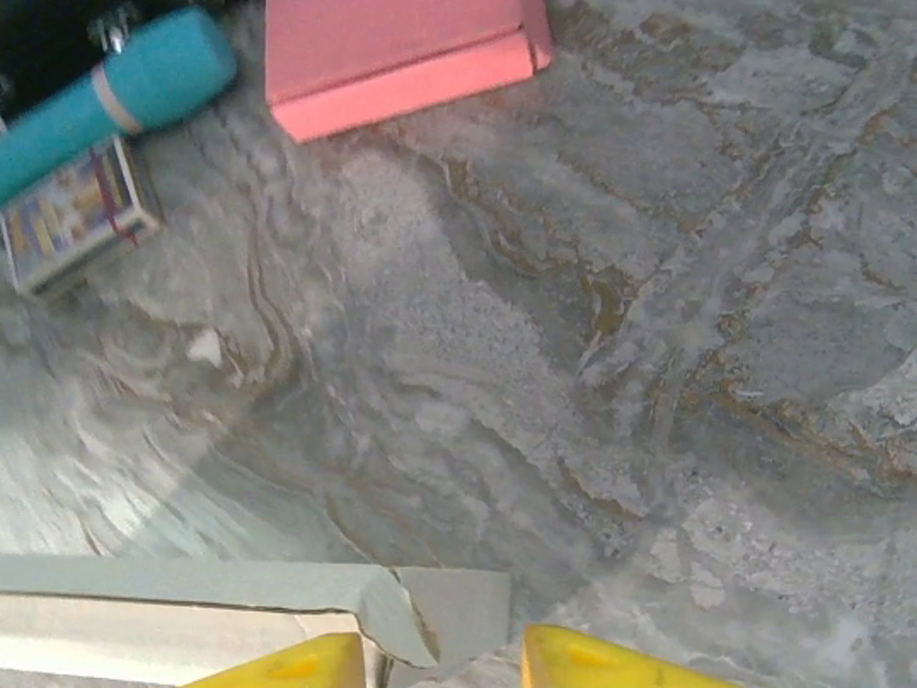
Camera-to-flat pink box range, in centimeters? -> 31.1 cm
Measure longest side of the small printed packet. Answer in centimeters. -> 9.3 cm
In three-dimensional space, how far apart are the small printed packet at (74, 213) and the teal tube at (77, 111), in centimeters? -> 5.6 cm
